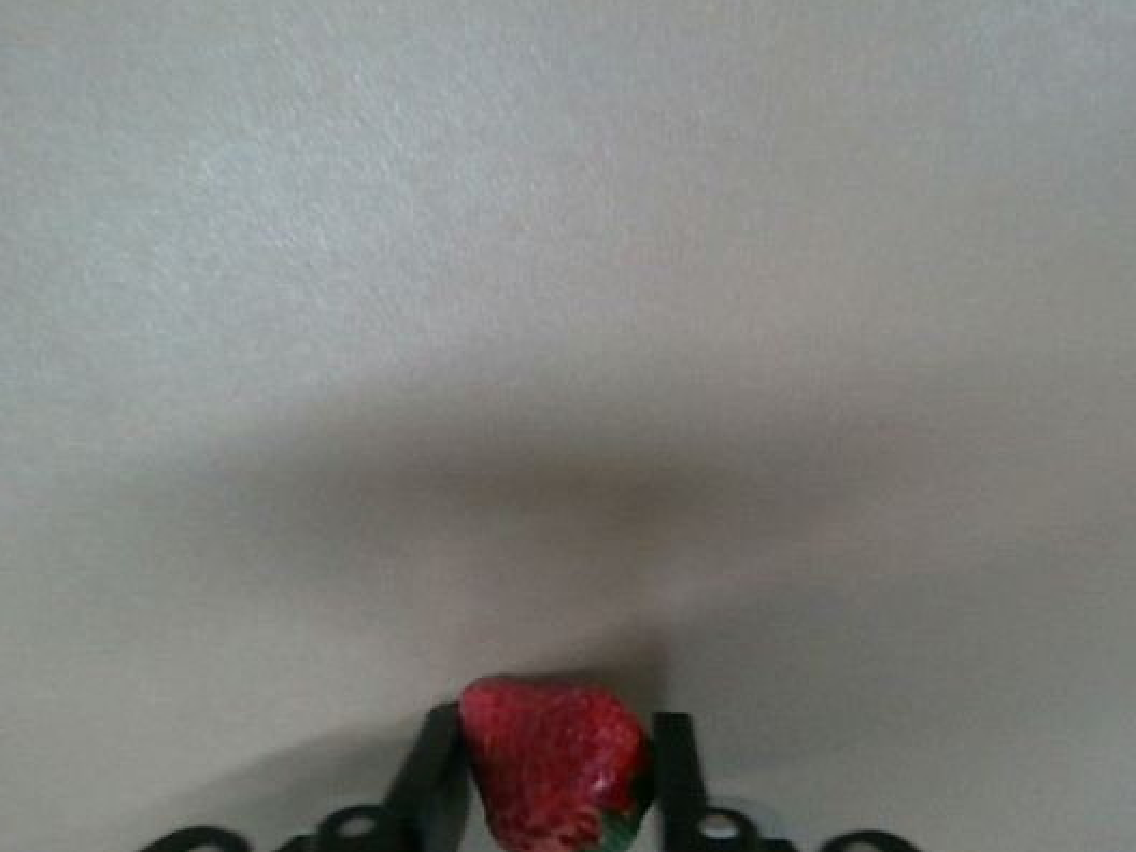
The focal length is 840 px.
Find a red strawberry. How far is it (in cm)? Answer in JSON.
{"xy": [556, 749], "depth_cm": 13.4}
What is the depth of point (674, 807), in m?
0.12
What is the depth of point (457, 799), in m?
0.15
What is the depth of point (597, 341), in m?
0.15
